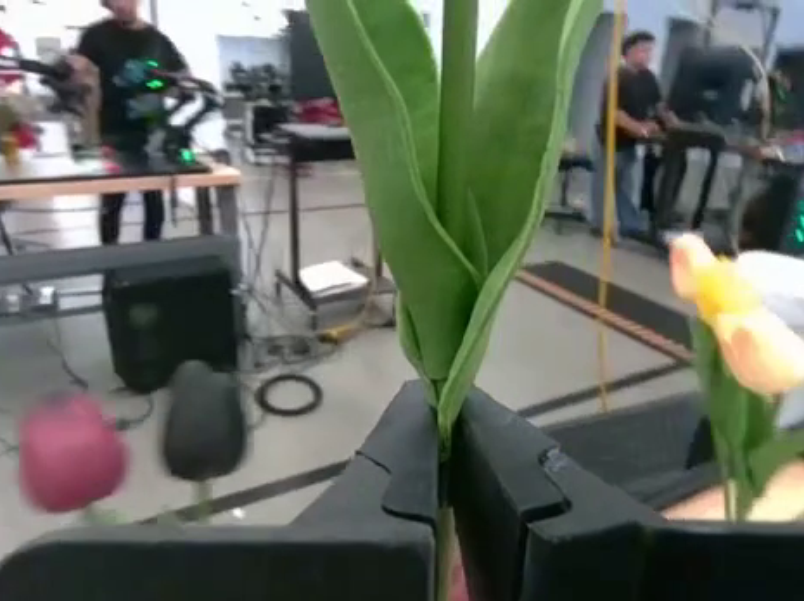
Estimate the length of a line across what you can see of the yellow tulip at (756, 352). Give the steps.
True size: about 3.5 cm
Edge pixels: (734, 375), (784, 325)
Size in the image = sqrt((784 - 734)^2 + (375 - 325)^2) = 71 px
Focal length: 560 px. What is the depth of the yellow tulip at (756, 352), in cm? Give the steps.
Distance from the camera = focal length * true size / size in the image = 560 * 3.5 / 71 = 27.6 cm
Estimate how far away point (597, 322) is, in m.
3.110
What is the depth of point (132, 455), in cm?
197.7
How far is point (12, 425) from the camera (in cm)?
210.3
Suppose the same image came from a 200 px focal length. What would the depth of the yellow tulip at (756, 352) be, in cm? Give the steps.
Distance from the camera = focal length * true size / size in the image = 200 * 3.5 / 71 = 9.9 cm
